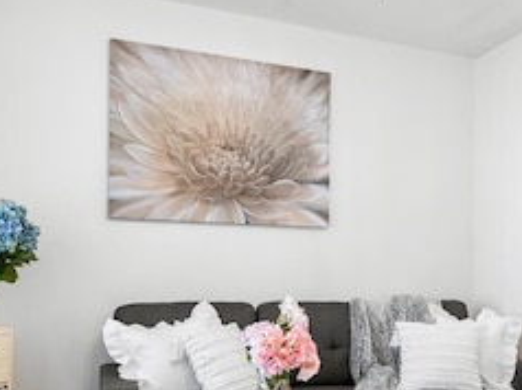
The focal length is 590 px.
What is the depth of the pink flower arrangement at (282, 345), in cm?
214.5
